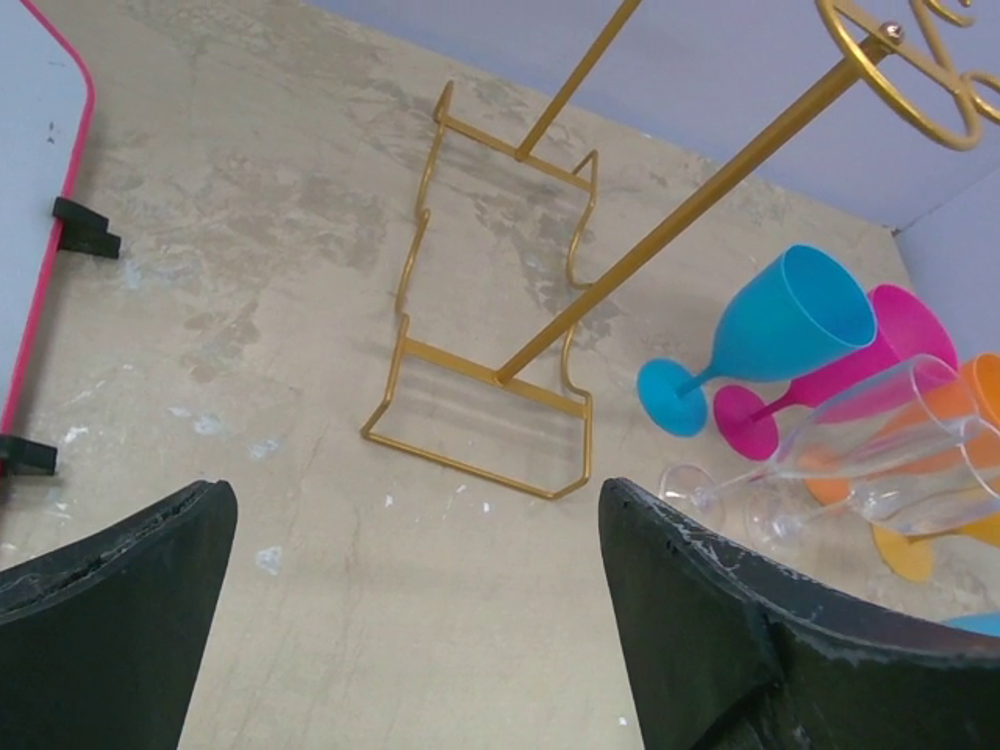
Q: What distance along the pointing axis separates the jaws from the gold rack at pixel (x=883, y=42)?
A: 161 mm
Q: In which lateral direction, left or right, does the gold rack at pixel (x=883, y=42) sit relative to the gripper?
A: right
